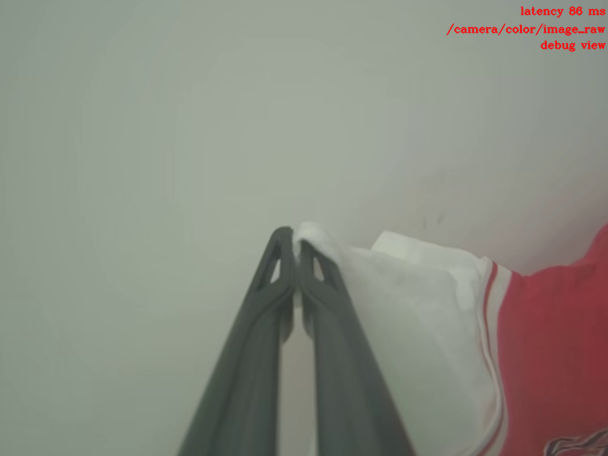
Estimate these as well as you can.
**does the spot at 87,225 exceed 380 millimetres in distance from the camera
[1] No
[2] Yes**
[1] No

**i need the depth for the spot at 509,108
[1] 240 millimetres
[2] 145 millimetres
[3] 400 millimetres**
[1] 240 millimetres

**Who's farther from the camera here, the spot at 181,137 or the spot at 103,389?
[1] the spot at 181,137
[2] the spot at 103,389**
[2] the spot at 103,389

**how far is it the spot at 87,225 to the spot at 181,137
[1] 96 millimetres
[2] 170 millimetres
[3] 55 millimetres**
[1] 96 millimetres

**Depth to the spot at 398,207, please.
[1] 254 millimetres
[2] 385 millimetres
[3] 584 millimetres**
[1] 254 millimetres

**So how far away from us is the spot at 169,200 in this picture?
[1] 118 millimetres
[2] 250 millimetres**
[2] 250 millimetres

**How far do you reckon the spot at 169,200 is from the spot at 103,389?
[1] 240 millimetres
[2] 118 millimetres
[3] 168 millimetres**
[3] 168 millimetres

